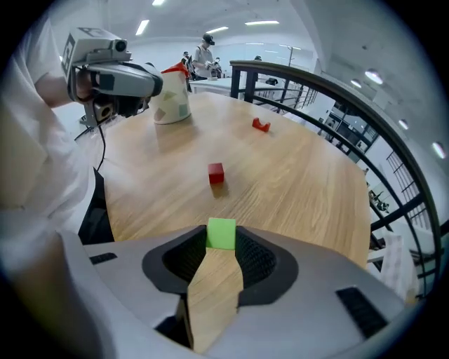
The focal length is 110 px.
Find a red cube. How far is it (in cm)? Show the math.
Position in the image: (216, 173)
Endpoints: (214, 163), (217, 183)
Size in the image = sqrt((217 - 214)^2 + (183 - 163)^2) = 20 px
Real size: about 4.1 cm
Depth = focal length * real size / size in the image = 110 * 4.1 / 20 = 22.5 cm
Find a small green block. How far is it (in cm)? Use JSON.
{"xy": [222, 233], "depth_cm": 11.4}
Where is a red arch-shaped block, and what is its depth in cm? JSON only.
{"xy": [261, 125], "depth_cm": 36.3}
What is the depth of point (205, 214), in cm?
18.4
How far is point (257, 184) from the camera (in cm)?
22.5
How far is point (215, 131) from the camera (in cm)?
35.1
